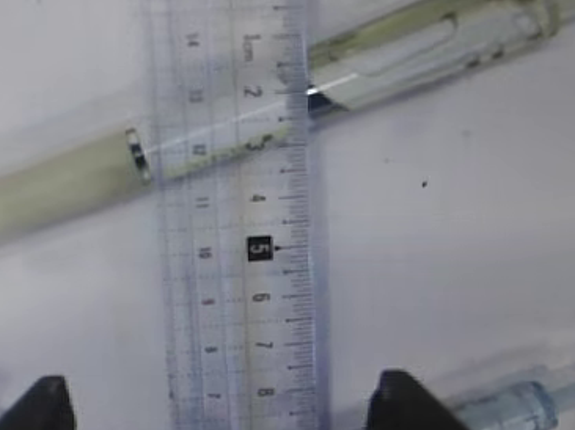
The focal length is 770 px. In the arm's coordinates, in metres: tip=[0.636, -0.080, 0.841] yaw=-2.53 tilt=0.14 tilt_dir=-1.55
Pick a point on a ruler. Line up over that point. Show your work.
Ruler: at (242, 281)
Spot straight below the gripper: (199, 292)
Offset right in the picture ≈ 0.009 m
Offset up in the picture ≈ 0.002 m
Picture right, in the arm's axes = (cos(yaw), sin(yaw)) = (cos(-2.53), sin(-2.53)) = (-0.819, -0.574)
Picture up, in the arm's axes = (-sin(yaw), cos(yaw)) = (0.574, -0.819)
Move = offset right × picture right + offset up × picture up = 0.009 × (-0.819, -0.574) + 0.002 × (0.574, -0.819) = (-0.006, -0.007) m
Goal = tip + move = (0.636, -0.080) + (-0.006, -0.007) = (0.630, -0.087) m
Length of the move = √((-0.006)² + (-0.007)²) = 0.009 m
Lined up before the move (within 0.02 m)? 0.009 < 0.02, so yes
